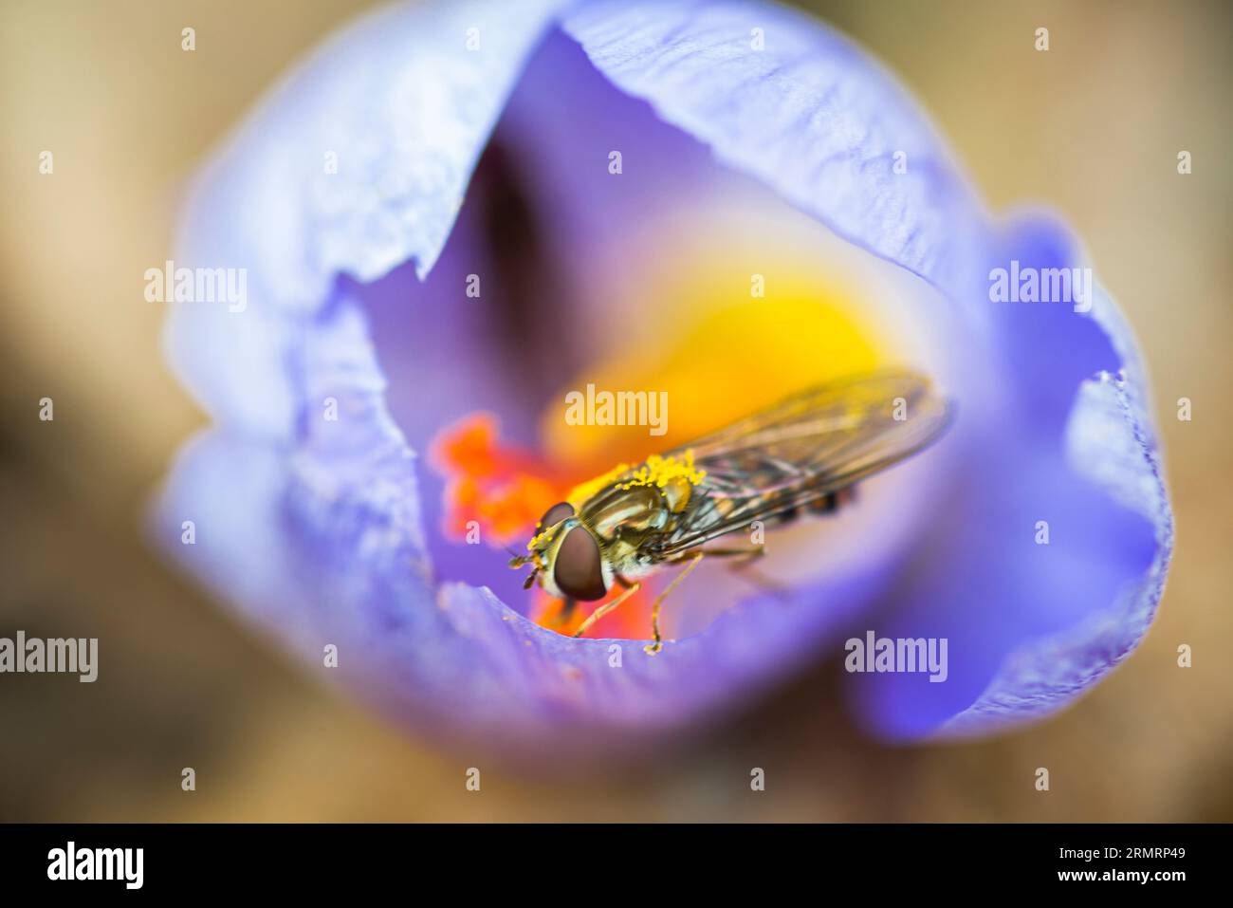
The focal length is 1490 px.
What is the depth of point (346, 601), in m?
0.032
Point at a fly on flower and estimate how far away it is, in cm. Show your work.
Pixel: (727, 489)
Edge pixels: (528, 582), (942, 397)
Apparent span = √((942 - 528)² + (582 - 397)²) = 453 px
Actual span ≈ 1.1 cm
Depth = focal length × actual span / apparent span = 1490 × 1.1 / 453 = 3.6 cm
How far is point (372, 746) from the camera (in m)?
0.038
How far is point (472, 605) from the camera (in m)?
0.031
